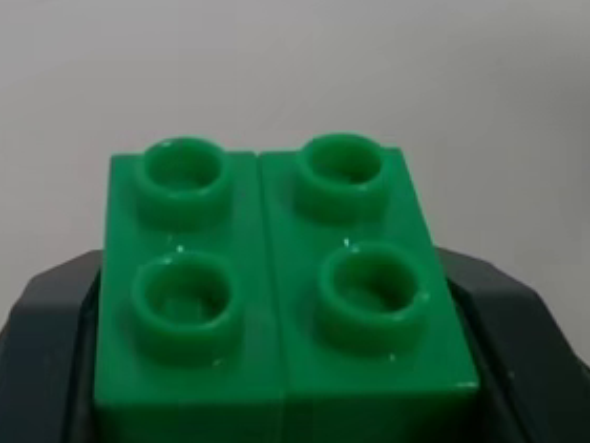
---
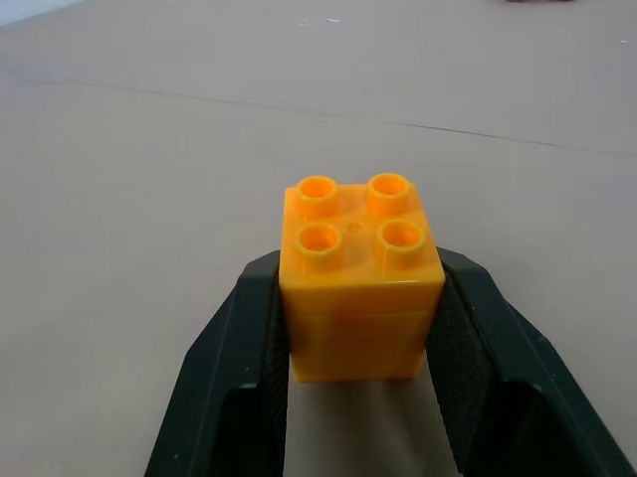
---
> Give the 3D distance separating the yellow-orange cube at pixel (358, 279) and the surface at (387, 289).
0.006 m
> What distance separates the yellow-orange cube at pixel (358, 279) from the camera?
0.073 m
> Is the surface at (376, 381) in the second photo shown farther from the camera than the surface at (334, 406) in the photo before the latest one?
yes
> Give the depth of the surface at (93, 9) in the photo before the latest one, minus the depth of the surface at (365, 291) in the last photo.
0.186 m
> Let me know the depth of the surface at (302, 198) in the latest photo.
0.084 m
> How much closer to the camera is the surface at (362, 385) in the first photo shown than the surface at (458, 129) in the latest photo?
0.131 m
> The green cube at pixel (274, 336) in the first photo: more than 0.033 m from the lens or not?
yes
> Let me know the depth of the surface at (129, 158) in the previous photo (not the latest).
0.086 m
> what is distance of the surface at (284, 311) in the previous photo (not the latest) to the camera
0.073 m
